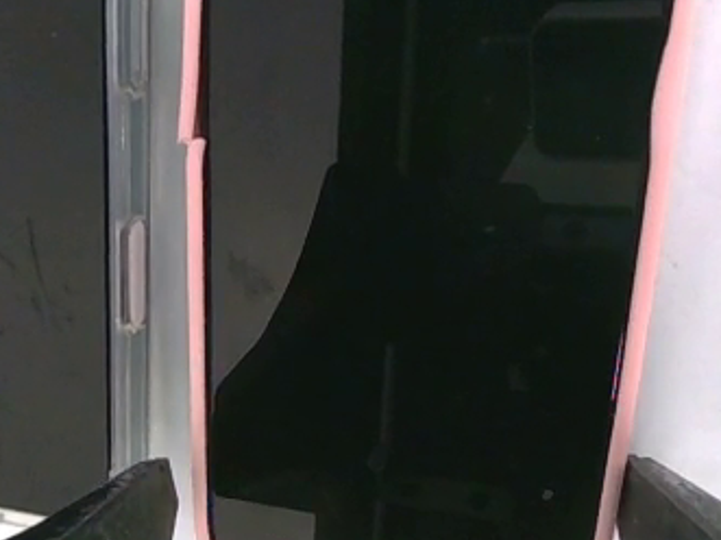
camera to the pink-cased phone at column 410, row 273 distance pls 5.2 inches.
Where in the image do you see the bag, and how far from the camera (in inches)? I'd need a view that shows the bag, and this one doesn't.
the depth at the spot at pixel column 247, row 125? 5.3 inches.
